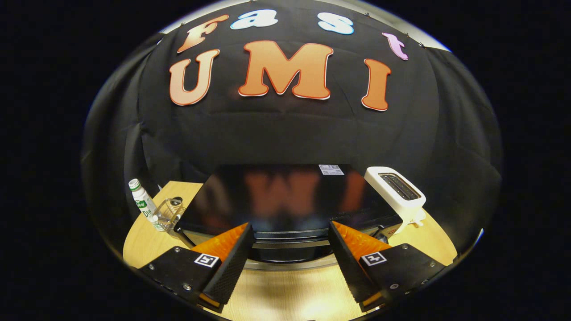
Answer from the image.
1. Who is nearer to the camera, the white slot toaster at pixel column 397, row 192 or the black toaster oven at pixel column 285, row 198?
the black toaster oven
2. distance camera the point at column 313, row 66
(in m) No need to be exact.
0.42 m
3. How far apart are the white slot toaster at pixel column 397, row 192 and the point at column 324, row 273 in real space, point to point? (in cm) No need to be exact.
28 cm
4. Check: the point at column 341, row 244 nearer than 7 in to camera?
yes
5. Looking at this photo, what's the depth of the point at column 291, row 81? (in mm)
452 mm
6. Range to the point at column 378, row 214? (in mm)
171 mm
